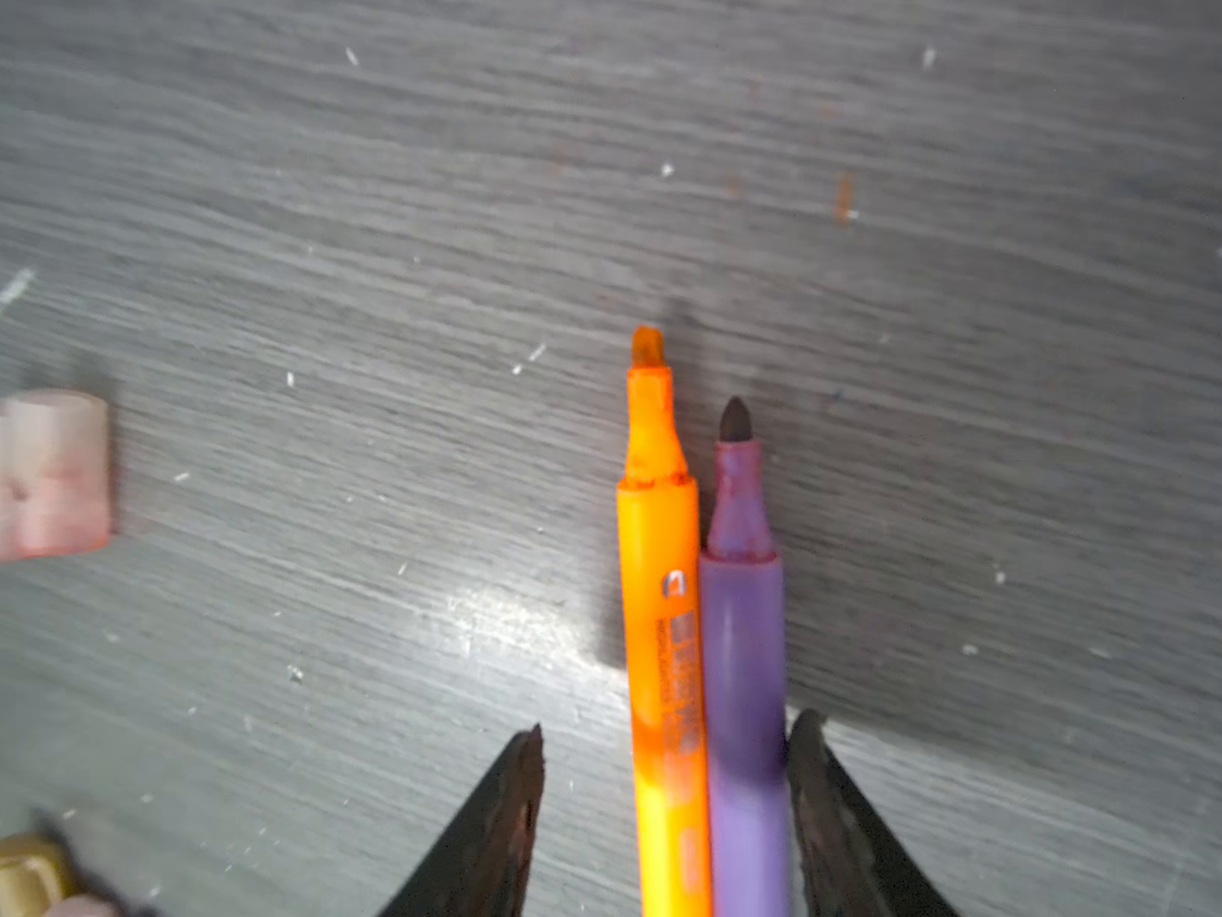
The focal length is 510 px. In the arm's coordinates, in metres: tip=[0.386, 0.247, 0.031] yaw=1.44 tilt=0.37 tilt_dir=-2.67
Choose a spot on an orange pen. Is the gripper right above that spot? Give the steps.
Orange pen: pixel (660, 620)
Going straight down, the gripper lands at: (665, 752)
Gap right in the picture ~ -0.001 m
Gap up in the picture ~ 0.024 m
Picture right, in the arm's axes = (cos(yaw), sin(yaw)) = (cos(1.44), sin(1.44)) = (0.130, 0.991)
Picture up, in the arm's axes = (-sin(yaw), cos(yaw)) = (-0.991, 0.130)
Move = gap right * picture right + gap up * picture up = -0.001 * (0.130, 0.991) + 0.024 * (-0.991, 0.130) = (-0.024, 0.002) m
New position = tip + move = (0.386, 0.247) + (-0.024, 0.002) = (0.362, 0.249) m
Length of the move = sqrt((-0.024)**2 + 0.002**2) = 0.024 m
Lined up (within 0.02 m)? 0.024 >= 0.02, so no
